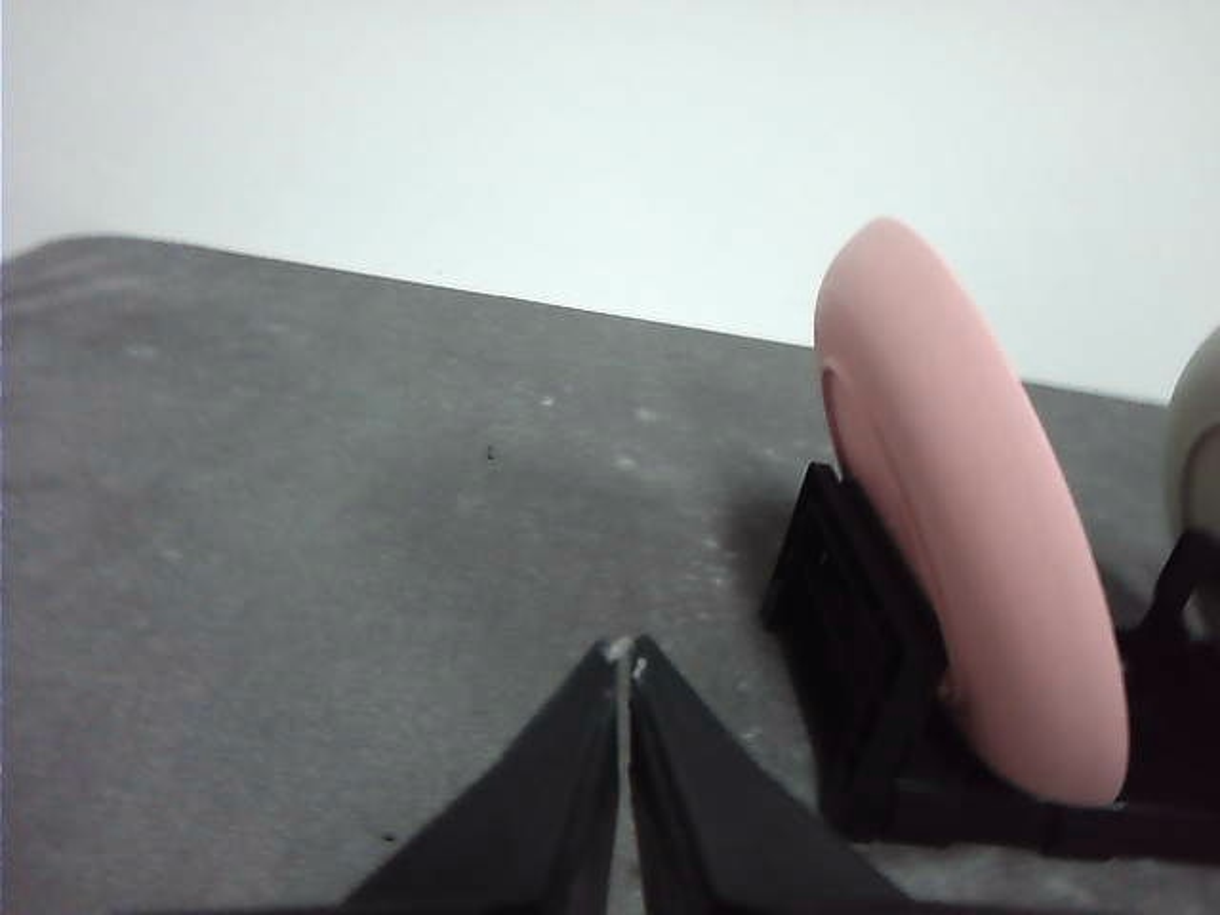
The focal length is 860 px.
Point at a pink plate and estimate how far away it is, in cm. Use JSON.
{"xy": [938, 433], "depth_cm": 22.7}
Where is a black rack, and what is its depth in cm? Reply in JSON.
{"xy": [900, 780], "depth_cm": 28.1}
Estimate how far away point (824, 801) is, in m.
0.30
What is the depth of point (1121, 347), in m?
0.75
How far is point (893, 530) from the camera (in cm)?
28.7
